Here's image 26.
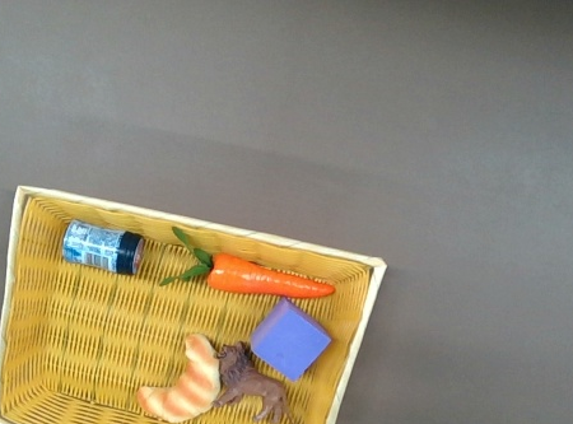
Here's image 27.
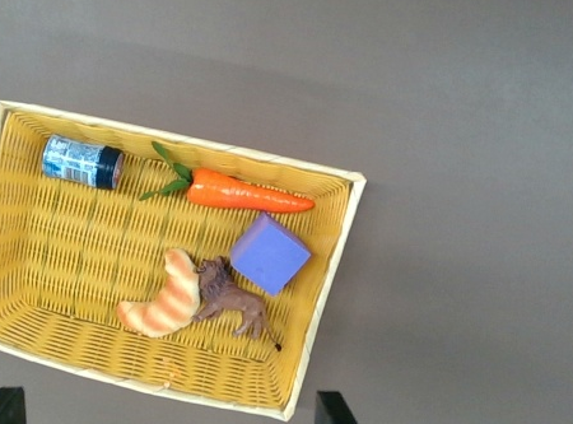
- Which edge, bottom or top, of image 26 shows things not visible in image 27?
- Top
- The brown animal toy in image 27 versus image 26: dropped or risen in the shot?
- Risen
